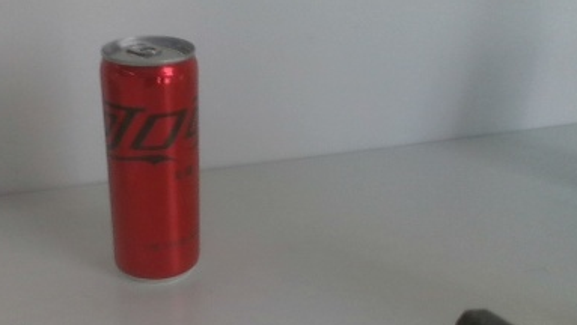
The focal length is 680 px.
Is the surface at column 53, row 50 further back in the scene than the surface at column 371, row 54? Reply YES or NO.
NO
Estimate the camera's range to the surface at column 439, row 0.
Approximately 602 mm
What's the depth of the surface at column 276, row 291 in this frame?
Approximately 419 mm
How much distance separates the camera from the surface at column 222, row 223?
Approximately 496 mm
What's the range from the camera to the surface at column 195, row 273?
Approximately 432 mm
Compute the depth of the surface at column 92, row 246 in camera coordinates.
Approximately 457 mm
